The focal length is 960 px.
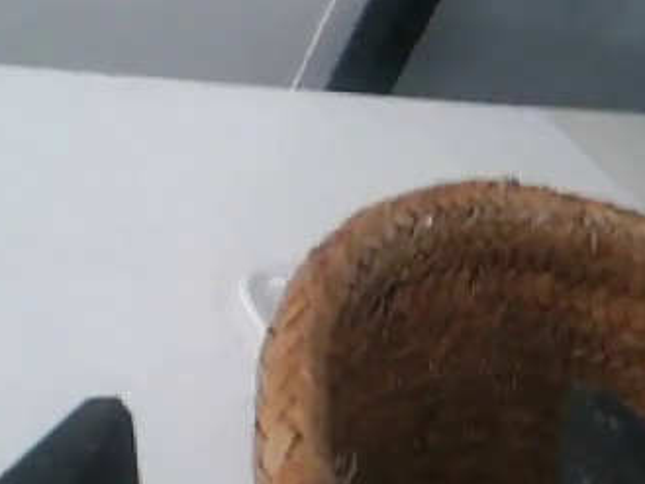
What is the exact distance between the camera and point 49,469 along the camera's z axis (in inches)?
3.84

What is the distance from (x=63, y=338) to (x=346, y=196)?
0.925 feet

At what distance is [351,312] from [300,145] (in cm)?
53.5

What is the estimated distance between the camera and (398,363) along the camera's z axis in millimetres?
283

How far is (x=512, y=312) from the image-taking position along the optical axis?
0.30m

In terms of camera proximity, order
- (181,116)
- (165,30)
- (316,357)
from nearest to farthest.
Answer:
(316,357) → (181,116) → (165,30)

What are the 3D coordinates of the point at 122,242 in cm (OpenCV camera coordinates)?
(-11.6, 0.0, 56.0)

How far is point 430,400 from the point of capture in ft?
1.00

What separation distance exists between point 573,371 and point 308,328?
16.4 centimetres

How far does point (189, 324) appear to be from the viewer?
52.2 cm

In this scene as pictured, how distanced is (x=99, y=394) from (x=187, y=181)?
0.21m

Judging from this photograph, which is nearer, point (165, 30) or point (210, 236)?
point (210, 236)

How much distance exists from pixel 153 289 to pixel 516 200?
11.76 inches

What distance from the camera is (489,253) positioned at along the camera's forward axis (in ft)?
0.92

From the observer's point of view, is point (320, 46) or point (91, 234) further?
point (320, 46)

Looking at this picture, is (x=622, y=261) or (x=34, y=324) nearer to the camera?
(x=622, y=261)

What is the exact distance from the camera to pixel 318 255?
0.21 metres

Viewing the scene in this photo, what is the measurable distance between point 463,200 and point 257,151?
45.7 centimetres

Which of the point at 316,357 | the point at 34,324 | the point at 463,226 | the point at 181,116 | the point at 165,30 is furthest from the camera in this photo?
the point at 165,30

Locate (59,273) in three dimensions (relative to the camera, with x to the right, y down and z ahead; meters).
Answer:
(-0.140, 0.017, 0.519)

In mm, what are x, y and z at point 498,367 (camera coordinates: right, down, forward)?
(57, 40, 313)

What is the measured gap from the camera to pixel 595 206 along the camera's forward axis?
296mm

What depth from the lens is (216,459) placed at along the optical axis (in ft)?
1.48
